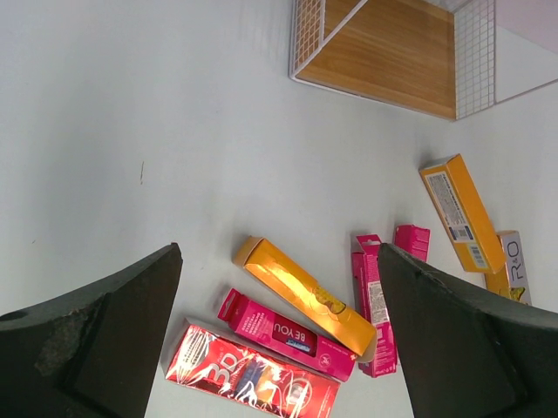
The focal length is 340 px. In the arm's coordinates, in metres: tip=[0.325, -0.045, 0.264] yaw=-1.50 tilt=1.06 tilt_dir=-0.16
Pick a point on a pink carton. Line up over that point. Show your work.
Pink carton: at (250, 320)
Spot straight below the gripper: (193, 254)
Gap right in the image ~ 0.059 m
Gap up in the image ~ -0.071 m
Image right, in the arm's axes = (cos(yaw), sin(yaw)) = (cos(-1.50), sin(-1.50)) = (0.071, -0.997)
Image up, in the arm's axes = (-sin(yaw), cos(yaw)) = (0.997, 0.071)
Move = gap right * image right + gap up * image up = 0.059 * (0.071, -0.997) + (-0.071) * (0.997, 0.071) = (-0.067, -0.064) m
New position = tip + move = (0.325, -0.045) + (-0.067, -0.064) = (0.258, -0.109) m
Length of the move = sqrt((-0.067)**2 + (-0.064)**2) = 0.093 m
Lined up before moving (within 0.02 m)? 0.093 >= 0.02, so no
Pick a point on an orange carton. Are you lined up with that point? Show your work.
Orange carton: at (448, 182)
Spot straight below the gripper: (193, 254)
Gap right in the image ~ 0.356 m
Gap up in the image ~ 0.103 m
Image right, in the arm's axes = (cos(yaw), sin(yaw)) = (cos(-1.50), sin(-1.50)) = (0.071, -0.997)
Image up, in the arm's axes = (-sin(yaw), cos(yaw)) = (0.997, 0.071)
Move = gap right * image right + gap up * image up = 0.356 * (0.071, -0.997) + 0.103 * (0.997, 0.071) = (0.128, -0.348) m
New position = tip + move = (0.325, -0.045) + (0.128, -0.348) = (0.453, -0.393) m
Length of the move = sqrt(0.128**2 + (-0.348)**2) = 0.371 m
Lined up (within 0.02 m)? 0.371 >= 0.02, so no
